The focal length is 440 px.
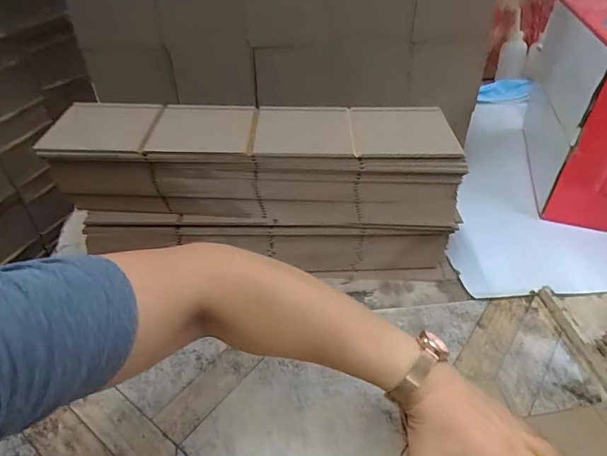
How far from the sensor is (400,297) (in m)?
0.55

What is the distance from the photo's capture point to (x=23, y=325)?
0.745ft

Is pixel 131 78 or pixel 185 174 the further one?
pixel 131 78

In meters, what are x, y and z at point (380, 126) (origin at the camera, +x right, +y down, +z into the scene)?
(0.094, -0.123, 0.533)

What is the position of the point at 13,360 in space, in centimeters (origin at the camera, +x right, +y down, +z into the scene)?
(-14.6, 6.7, 22.1)

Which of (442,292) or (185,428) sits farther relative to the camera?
(442,292)

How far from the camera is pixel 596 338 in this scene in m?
0.48

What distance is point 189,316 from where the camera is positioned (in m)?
0.33

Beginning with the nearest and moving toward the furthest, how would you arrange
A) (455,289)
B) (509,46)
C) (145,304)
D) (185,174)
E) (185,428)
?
1. (145,304)
2. (185,428)
3. (185,174)
4. (455,289)
5. (509,46)

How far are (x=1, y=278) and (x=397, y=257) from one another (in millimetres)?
429

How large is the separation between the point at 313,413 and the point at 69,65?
2.136 feet

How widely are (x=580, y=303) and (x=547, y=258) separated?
0.15 meters

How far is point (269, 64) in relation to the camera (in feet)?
2.10

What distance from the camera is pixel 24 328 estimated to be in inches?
8.91

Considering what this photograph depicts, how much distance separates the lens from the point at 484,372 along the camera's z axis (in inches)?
17.84

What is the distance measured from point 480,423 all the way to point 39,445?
367mm

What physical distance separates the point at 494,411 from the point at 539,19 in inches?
43.94

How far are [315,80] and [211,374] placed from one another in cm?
45.8

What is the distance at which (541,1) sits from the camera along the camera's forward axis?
108.2 centimetres

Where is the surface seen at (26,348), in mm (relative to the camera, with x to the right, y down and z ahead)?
(-142, 61, 225)

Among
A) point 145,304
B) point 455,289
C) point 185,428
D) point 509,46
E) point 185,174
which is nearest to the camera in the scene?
point 145,304

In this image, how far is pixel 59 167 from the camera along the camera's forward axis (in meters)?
0.46

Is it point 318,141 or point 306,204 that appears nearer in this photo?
point 306,204
